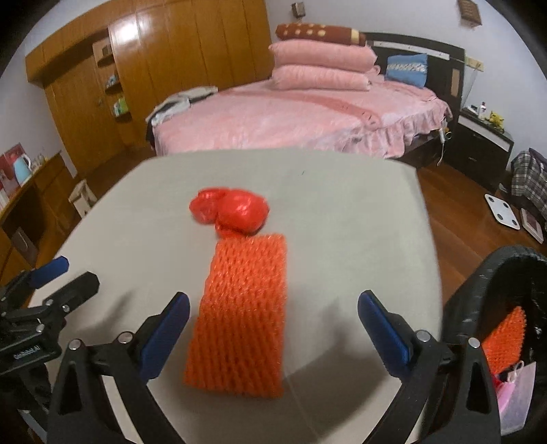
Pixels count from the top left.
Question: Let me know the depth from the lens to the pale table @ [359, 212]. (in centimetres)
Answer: about 21.2 cm

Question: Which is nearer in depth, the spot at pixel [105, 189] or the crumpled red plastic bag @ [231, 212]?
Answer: the crumpled red plastic bag @ [231, 212]

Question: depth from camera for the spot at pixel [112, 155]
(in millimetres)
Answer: about 2404 mm

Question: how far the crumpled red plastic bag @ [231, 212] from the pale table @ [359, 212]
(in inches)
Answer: about 5.2 in

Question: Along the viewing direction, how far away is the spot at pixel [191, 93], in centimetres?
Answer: about 134.1 cm

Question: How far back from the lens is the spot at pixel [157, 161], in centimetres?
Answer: about 40.9 cm

